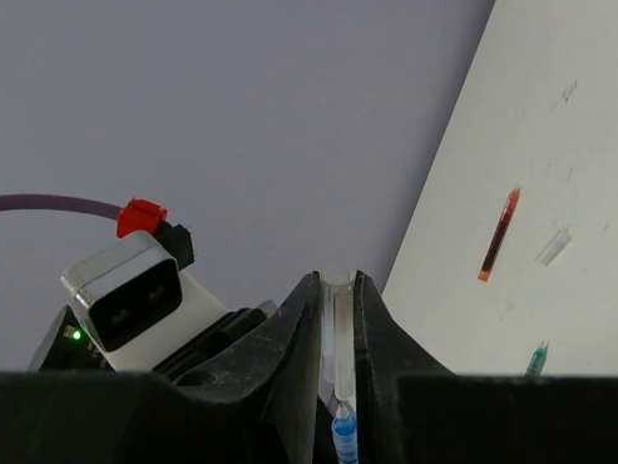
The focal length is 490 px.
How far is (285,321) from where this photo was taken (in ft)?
0.35

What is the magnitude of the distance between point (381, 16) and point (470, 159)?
26.3 centimetres

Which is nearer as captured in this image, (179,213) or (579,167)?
(579,167)

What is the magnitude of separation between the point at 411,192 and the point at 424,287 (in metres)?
0.18

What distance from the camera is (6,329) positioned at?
706mm

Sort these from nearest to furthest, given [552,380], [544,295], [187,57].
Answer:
[552,380] < [544,295] < [187,57]

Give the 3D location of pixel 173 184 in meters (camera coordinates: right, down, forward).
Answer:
(-0.191, -0.067, 0.720)

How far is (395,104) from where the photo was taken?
0.78 metres

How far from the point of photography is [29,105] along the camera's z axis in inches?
25.89

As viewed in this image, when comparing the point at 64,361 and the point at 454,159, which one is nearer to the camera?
the point at 64,361

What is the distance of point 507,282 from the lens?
0.54 metres

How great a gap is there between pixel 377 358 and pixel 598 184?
1.537 ft

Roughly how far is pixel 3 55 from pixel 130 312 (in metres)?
0.57

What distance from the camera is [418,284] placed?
0.72 metres

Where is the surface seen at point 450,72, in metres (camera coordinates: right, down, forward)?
(0.233, -0.263, 0.787)

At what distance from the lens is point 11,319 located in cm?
70.4

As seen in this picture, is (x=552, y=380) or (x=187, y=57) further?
(x=187, y=57)

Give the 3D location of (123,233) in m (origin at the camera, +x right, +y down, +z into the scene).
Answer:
(-0.089, 0.001, 0.246)

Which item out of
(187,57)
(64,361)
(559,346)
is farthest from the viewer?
(187,57)

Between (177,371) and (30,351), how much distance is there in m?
0.60

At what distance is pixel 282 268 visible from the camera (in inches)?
30.88

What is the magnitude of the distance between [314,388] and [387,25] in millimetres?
734

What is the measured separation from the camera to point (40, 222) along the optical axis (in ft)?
2.26
